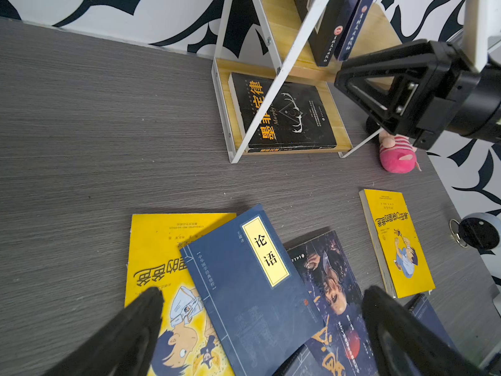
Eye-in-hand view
How much space is there between your fingertips and the black book at pixel [281, 113]? No need to be exact.
Answer: 14 in.
